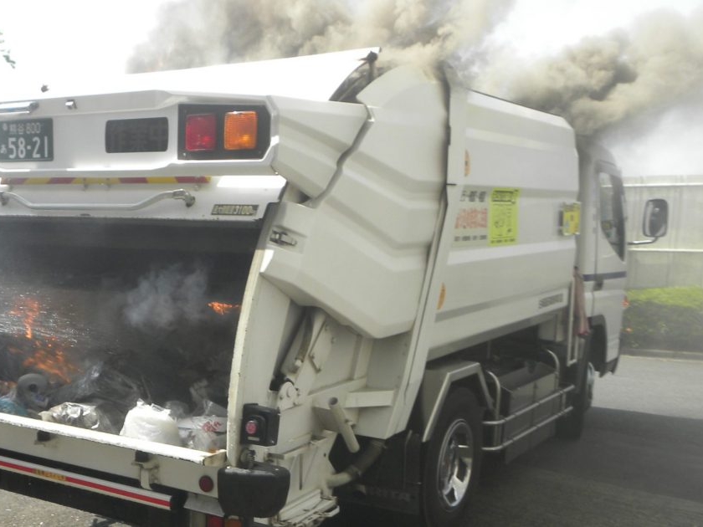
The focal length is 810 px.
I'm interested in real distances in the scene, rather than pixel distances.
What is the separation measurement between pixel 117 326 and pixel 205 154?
53.9 inches

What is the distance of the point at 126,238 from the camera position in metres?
3.87

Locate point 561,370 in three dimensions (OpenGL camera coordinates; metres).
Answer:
(1.66, -0.84, -6.42)

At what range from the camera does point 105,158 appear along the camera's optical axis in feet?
11.8

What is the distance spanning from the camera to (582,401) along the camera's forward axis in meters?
7.05

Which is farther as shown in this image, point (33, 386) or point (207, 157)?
point (33, 386)

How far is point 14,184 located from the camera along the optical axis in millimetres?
4031

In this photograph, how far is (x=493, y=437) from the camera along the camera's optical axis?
16.1 ft

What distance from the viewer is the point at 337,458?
3894 millimetres

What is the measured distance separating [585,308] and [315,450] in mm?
3803

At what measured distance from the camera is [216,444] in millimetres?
3510

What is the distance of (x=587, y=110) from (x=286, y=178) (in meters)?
3.75

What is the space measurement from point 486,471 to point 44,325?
3412 millimetres

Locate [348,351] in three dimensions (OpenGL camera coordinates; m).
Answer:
(-0.01, -0.41, -3.74)

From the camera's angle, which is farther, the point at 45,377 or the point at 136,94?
the point at 45,377

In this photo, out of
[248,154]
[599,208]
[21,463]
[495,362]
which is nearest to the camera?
[248,154]

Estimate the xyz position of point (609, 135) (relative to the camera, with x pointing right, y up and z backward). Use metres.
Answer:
(2.12, 1.06, -6.71)

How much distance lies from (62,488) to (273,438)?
121 cm

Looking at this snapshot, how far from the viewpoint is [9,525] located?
14.7ft

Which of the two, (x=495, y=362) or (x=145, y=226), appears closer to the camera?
(x=145, y=226)

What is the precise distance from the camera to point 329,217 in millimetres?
3397

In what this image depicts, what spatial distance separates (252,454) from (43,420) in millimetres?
1184

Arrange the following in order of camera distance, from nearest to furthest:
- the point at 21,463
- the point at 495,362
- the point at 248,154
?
the point at 248,154, the point at 21,463, the point at 495,362
